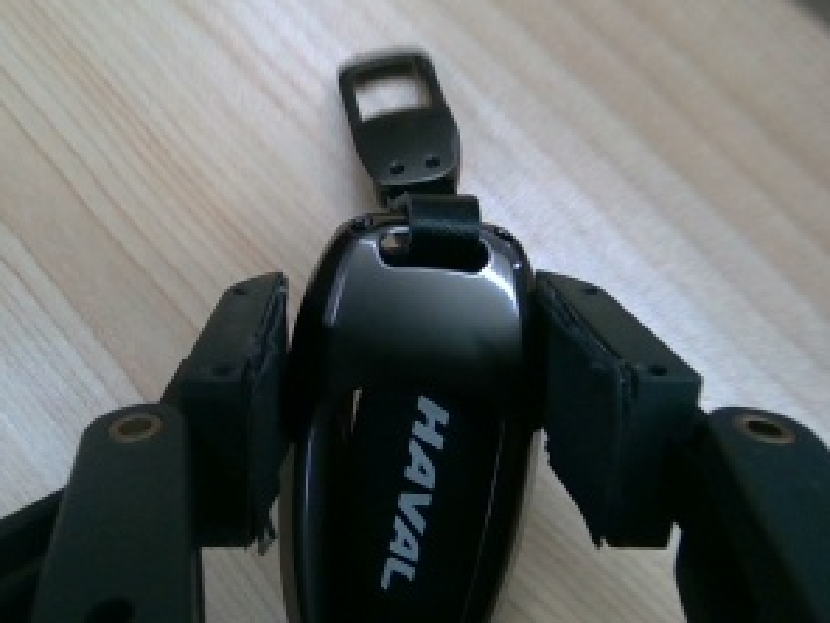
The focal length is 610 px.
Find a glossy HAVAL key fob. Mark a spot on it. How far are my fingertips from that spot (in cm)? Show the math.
Where the fingertips would meet: at (406, 321), depth ≈ 11.2 cm
Glossy HAVAL key fob: at (410, 397), depth ≈ 8.0 cm
Forward = object depth - fingertip depth = 8.0 - 11.2 = -3.2 cm
Right of the fingertips ≈ -0.2 cm
Down from the fingertips ≈ 0.8 cm
Total distance = √(forward² + right² + down²) = √((-3.2)² + (-0.2)² + 0.8²) = 3.3 cm
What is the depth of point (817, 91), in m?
0.14
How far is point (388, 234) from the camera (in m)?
0.08
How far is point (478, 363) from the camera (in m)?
0.08
